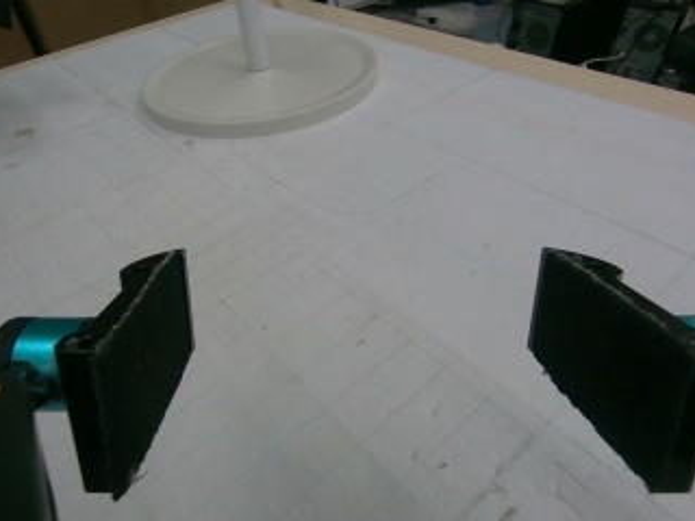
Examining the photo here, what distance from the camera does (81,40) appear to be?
1.596 meters

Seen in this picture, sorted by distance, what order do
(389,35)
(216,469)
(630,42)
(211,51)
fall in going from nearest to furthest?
(216,469), (211,51), (389,35), (630,42)

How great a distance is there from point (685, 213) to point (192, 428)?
0.869 feet

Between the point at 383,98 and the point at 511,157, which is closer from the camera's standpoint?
the point at 511,157

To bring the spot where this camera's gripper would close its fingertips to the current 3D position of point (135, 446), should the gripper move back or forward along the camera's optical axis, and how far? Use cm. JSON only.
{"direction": "back", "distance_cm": 4.0}

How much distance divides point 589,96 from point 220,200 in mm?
281

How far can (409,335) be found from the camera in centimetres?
20.7

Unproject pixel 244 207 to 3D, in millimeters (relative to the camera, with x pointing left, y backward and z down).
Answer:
(63, -281, -32)

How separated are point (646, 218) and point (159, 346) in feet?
0.853

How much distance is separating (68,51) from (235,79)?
27.5 centimetres

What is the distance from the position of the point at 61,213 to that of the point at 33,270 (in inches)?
2.05

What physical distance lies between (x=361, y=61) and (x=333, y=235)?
0.723 feet

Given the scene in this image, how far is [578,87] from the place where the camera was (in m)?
0.376

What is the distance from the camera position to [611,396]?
0.275 ft

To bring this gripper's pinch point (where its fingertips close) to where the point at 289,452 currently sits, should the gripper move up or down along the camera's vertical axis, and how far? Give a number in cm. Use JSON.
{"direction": "down", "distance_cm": 6.3}

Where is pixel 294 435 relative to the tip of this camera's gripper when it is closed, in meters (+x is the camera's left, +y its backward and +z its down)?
(0.020, -0.061, 0.059)

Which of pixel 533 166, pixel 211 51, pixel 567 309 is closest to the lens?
pixel 567 309

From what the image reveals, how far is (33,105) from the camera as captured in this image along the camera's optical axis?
417 mm

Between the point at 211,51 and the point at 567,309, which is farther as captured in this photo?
the point at 211,51

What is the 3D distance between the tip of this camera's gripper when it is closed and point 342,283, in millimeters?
118

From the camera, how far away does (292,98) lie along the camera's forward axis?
363 mm

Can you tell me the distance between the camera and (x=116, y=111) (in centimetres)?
39.6

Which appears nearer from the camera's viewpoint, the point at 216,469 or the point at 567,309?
the point at 567,309

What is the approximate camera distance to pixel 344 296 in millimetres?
225

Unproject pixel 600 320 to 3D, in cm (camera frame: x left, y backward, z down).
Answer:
(-4.4, -8.6, 1.0)

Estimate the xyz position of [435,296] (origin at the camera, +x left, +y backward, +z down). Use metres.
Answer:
(-0.040, -0.222, 0.017)

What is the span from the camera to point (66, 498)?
0.521 ft
